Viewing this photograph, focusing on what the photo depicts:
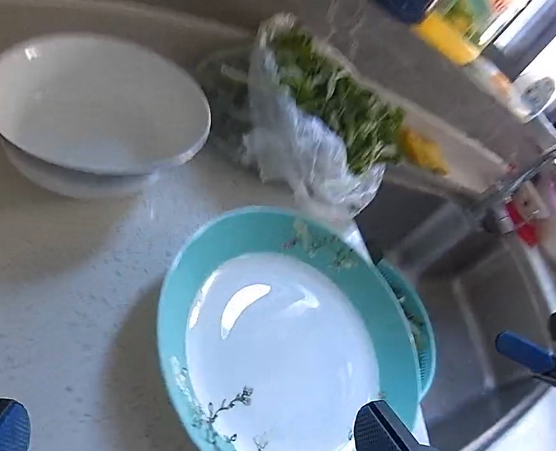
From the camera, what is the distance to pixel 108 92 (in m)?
0.298

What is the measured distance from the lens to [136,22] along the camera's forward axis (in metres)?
0.319

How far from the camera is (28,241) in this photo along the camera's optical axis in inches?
7.78

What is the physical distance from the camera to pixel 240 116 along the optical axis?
330 mm

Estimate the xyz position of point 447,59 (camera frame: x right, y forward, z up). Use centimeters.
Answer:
(26.1, 51.4, 25.2)

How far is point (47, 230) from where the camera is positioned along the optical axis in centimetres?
20.9

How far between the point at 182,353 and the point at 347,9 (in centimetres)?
39.4

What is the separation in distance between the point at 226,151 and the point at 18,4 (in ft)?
0.771

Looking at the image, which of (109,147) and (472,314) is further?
(472,314)

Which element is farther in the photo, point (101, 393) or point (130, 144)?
point (130, 144)

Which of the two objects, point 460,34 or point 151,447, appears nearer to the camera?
point 151,447

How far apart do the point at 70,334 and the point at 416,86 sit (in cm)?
54.7

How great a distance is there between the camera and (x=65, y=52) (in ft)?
0.842

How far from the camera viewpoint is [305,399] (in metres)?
0.240

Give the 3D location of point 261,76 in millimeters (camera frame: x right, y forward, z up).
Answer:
(-9, 324, 129)

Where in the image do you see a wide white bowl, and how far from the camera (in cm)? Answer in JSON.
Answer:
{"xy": [95, 104], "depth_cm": 29.0}

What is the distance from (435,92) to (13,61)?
1.818 ft

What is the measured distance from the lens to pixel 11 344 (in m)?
0.159
